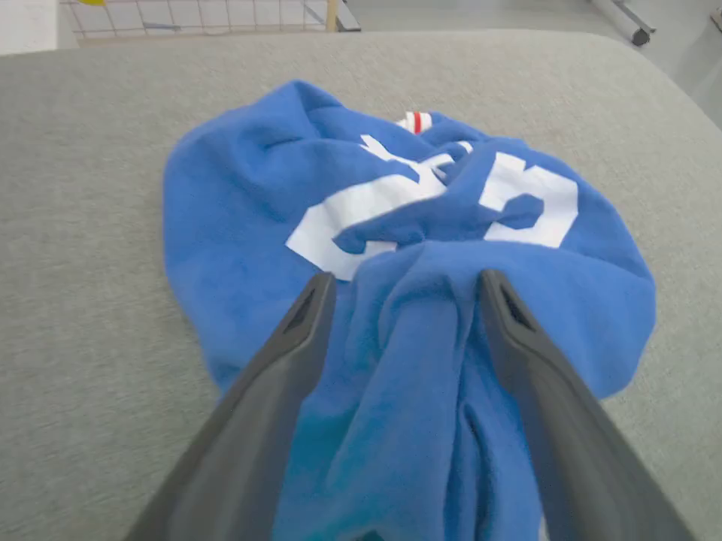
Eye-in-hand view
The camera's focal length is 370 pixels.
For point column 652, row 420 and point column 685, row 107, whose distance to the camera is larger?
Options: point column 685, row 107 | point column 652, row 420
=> point column 685, row 107
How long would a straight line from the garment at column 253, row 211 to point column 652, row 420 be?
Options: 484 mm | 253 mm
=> 253 mm
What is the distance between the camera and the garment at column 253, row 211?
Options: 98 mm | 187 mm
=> 187 mm
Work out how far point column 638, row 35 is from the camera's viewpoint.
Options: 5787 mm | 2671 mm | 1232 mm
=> 1232 mm
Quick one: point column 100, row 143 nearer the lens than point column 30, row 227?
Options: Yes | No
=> No
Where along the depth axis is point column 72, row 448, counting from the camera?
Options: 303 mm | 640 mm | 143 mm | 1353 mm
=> 143 mm
